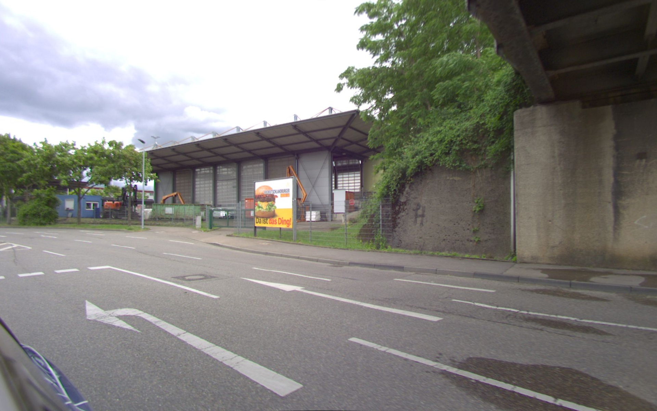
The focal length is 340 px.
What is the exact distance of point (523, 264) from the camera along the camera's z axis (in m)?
9.17

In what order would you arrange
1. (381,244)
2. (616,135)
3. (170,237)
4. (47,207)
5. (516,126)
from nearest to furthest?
(616,135) → (516,126) → (381,244) → (170,237) → (47,207)

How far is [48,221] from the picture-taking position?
38695 millimetres

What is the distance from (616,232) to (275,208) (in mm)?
14316

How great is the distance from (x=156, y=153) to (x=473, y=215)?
46.4m

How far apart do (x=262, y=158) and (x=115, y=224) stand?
701 inches

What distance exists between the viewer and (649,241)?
26.8 ft

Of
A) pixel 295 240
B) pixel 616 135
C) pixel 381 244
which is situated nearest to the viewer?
pixel 616 135

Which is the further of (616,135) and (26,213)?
(26,213)

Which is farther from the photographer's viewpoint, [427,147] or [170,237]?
[170,237]

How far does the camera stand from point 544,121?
9.54 m

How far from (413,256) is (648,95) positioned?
23.3 feet

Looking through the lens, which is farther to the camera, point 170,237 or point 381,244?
point 170,237

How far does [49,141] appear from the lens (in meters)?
34.7

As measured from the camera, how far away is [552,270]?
29.7ft

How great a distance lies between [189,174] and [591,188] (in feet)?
173

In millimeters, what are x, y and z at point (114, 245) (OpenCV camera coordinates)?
(-9505, 1831, 15551)

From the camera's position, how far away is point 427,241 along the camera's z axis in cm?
1227

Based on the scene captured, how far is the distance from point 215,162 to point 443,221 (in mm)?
41015

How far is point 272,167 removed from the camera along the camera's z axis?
43750 mm

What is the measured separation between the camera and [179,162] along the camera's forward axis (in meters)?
50.7

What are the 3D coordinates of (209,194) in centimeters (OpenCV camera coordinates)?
(-1680, -145, 5043)

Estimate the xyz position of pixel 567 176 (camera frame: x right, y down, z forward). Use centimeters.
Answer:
(657, -72, 921)
